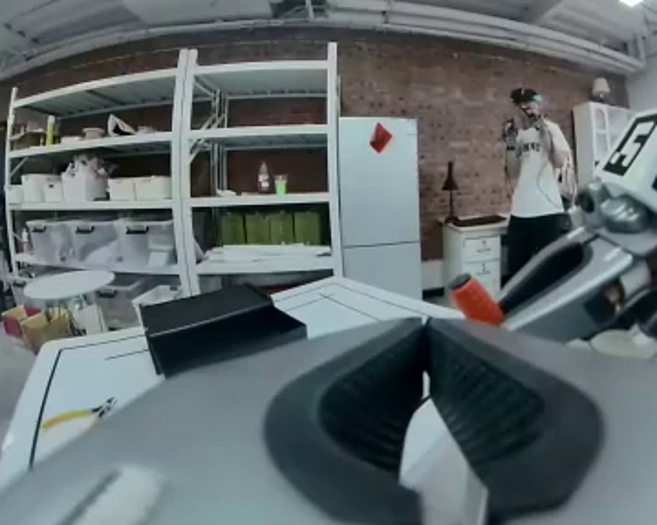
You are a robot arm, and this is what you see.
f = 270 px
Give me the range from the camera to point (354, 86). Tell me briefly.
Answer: About 2.13 m.
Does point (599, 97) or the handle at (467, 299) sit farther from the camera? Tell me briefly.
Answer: Point (599, 97), it's more distant.
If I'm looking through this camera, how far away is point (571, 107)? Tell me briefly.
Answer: It's about 1.96 m away.
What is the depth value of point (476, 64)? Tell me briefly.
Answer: About 1.96 m from the camera.
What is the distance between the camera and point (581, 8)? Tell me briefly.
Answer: Looks like 1.21 m.
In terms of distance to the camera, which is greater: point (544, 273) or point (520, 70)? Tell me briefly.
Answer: It would be point (520, 70).
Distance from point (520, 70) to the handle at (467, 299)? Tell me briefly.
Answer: Somewhere around 3.24 m.
